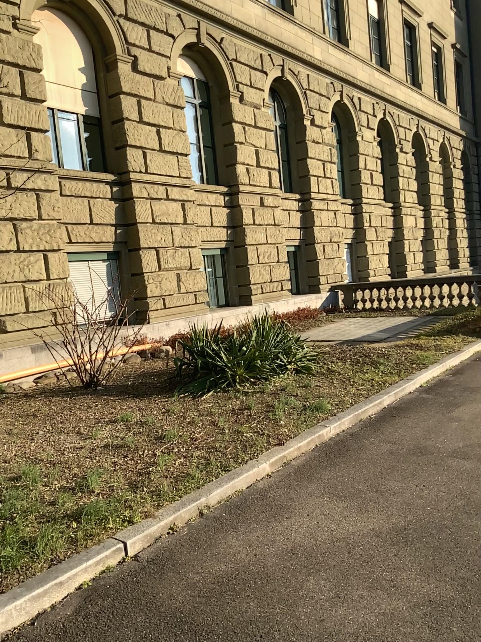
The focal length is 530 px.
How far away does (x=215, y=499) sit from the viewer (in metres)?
3.72

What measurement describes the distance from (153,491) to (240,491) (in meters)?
0.63

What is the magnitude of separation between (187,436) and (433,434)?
2201 mm

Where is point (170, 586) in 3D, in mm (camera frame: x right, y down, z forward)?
(-358, 1414, 2760)

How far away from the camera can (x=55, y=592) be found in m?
2.72

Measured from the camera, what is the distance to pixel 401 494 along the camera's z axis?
3605 mm

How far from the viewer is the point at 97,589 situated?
2.79 metres

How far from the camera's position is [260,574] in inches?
111

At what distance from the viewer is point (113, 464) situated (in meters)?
4.23

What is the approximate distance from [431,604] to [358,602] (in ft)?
1.08

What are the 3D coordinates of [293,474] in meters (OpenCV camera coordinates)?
(0.42, 1.24, 4.12)

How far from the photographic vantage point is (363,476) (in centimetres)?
397

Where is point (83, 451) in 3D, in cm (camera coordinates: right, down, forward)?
(-133, 116, 451)

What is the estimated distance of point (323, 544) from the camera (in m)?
3.05

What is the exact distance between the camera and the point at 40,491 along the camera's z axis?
369cm
